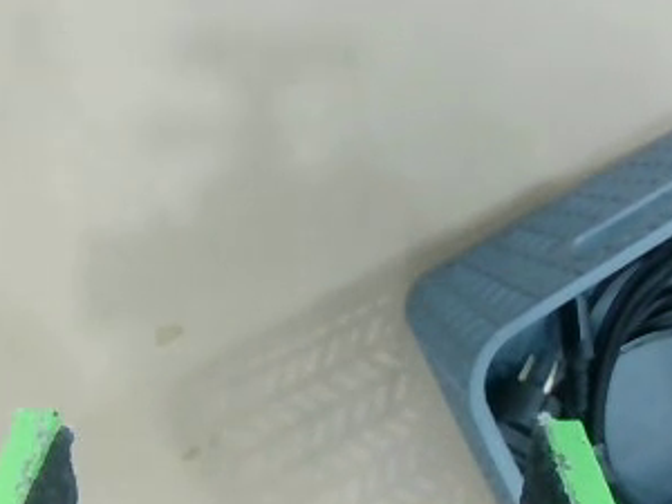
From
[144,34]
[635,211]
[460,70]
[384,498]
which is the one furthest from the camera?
[384,498]

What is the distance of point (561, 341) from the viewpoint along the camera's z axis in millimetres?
374

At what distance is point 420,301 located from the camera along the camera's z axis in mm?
359

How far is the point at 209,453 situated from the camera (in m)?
0.38

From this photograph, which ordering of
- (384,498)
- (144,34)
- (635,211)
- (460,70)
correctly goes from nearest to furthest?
1. (635,211)
2. (144,34)
3. (460,70)
4. (384,498)

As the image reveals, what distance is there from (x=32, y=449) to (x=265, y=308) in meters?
0.25

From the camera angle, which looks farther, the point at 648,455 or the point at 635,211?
the point at 648,455

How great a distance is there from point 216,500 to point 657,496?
0.24 meters

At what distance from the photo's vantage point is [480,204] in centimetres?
37.9

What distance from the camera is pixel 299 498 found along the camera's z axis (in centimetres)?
38.8

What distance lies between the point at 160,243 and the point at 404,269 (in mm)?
112

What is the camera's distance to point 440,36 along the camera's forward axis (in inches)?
14.28

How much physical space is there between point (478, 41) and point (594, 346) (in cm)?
15.6

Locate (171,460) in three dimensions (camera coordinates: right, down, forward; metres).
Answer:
(-0.078, 0.099, 0.374)

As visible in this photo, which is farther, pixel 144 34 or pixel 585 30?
pixel 585 30

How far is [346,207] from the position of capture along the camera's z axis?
368 millimetres

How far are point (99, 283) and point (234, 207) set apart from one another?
0.07 meters

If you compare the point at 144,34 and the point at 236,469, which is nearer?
the point at 144,34

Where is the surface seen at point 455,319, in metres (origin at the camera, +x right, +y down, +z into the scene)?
(0.045, 0.026, 0.307)

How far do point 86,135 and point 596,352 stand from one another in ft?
0.85

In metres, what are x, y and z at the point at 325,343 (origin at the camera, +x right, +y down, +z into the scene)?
(-0.005, 0.043, 0.377)

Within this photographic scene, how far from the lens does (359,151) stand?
0.36 meters

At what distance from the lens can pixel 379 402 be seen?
38.6cm
